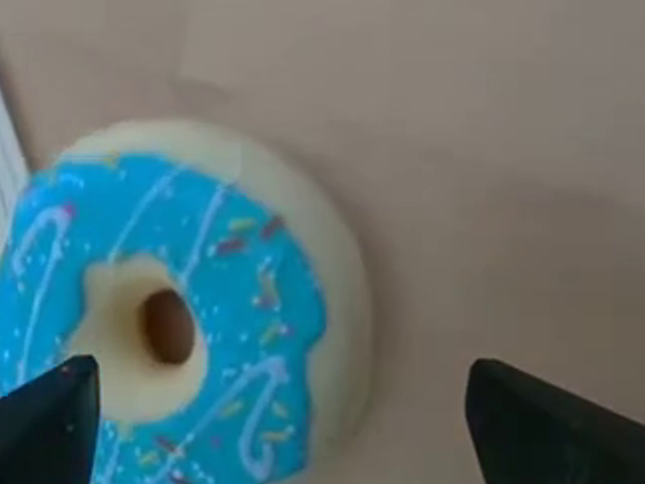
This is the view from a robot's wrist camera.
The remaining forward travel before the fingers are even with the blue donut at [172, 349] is 27 millimetres.
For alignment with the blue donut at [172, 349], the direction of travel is left.
